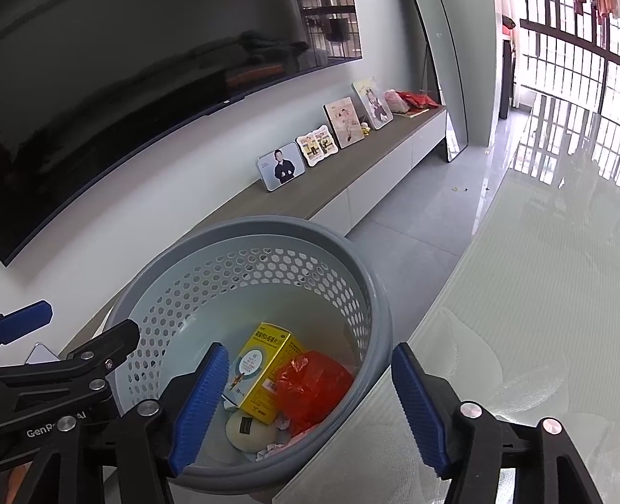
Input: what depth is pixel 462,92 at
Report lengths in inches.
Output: 67.6
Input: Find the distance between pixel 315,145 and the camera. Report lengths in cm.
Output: 107.1
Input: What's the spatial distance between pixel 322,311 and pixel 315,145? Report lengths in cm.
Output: 86.5
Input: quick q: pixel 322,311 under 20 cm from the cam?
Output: no
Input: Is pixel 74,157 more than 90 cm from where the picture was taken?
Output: no
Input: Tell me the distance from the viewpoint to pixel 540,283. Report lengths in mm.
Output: 173
